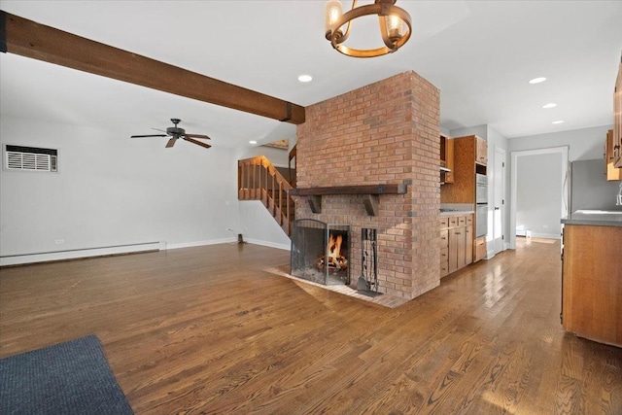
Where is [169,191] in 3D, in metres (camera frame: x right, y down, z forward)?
(-3.49, -0.38, 7.01)

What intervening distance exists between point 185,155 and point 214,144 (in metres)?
0.79

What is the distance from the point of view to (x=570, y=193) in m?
5.49

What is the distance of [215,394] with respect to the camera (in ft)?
5.48

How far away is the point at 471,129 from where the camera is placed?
5664mm

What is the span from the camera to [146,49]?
281cm

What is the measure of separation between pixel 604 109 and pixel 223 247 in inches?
306

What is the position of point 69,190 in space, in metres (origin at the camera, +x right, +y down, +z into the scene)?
(-4.79, -0.33, 5.63)

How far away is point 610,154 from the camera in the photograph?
346 cm

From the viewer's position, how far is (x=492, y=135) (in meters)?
5.67

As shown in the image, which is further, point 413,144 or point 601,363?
point 413,144

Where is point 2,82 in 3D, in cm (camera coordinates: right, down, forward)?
(-386, -157, 355)

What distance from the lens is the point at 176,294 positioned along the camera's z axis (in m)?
3.46

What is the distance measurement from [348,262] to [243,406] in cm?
246

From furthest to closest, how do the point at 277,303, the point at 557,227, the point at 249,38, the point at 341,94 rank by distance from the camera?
1. the point at 557,227
2. the point at 341,94
3. the point at 277,303
4. the point at 249,38

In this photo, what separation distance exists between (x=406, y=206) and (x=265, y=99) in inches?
95.6

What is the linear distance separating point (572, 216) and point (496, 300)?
115 centimetres

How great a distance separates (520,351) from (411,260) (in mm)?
1245

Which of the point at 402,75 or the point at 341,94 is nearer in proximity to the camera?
the point at 402,75

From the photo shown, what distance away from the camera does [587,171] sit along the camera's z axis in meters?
5.24

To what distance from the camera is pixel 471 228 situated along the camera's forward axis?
16.2 ft

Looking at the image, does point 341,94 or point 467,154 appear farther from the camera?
point 467,154

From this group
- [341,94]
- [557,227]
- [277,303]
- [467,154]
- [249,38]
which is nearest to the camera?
[249,38]
